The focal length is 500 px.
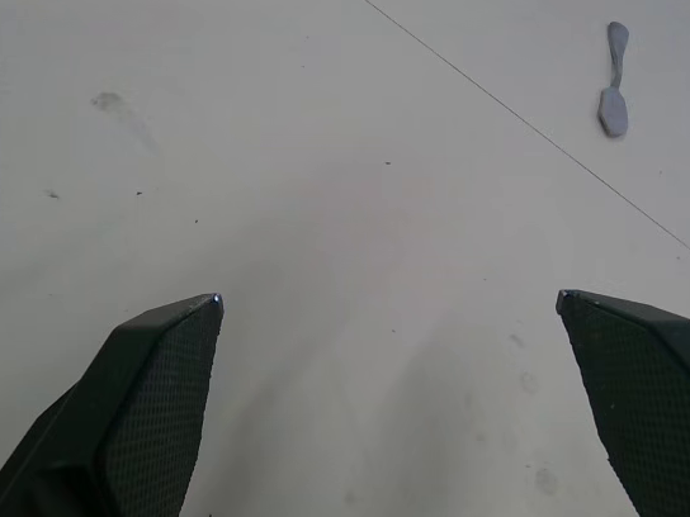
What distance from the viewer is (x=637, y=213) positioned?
22.8 cm

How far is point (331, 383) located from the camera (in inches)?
5.36

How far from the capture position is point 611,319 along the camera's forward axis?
8.4 cm

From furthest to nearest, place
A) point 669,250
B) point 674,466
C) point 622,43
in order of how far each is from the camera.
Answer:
1. point 622,43
2. point 669,250
3. point 674,466

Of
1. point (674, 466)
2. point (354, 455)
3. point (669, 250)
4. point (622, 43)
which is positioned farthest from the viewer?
point (622, 43)

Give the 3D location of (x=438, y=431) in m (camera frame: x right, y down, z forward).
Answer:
(0.026, 0.048, 0.139)

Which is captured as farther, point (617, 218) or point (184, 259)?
point (617, 218)

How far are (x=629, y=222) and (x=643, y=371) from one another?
17.2 centimetres

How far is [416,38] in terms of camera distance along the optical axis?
0.251 m

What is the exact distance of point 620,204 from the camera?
22.8 cm

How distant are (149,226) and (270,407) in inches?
2.50

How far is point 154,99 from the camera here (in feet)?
0.565

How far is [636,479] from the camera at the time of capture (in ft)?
0.253

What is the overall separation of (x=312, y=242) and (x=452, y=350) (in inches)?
2.16

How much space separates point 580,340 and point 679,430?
0.096 feet

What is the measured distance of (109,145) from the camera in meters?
0.156

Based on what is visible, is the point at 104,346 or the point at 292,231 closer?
the point at 104,346

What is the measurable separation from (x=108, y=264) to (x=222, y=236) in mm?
33

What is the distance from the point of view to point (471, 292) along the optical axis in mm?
167

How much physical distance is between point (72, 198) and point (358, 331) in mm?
91

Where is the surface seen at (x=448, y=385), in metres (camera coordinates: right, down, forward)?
(0.031, 0.038, 0.147)

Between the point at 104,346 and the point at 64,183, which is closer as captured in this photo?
the point at 104,346

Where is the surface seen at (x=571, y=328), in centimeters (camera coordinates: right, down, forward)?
(4.5, 1.4, 9.9)
